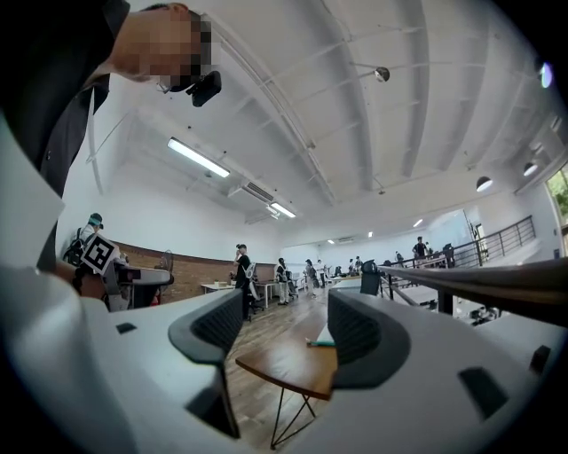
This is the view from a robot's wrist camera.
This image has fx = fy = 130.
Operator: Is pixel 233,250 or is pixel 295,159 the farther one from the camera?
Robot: Pixel 233,250.
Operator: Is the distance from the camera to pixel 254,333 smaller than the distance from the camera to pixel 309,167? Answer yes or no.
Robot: Yes.
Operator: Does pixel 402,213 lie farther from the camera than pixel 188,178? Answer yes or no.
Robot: Yes.
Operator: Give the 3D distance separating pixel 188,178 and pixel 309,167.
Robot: 2.96 metres.
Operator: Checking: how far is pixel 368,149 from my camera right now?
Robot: 2.51 metres.
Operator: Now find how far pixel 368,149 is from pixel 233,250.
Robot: 4.47 metres.
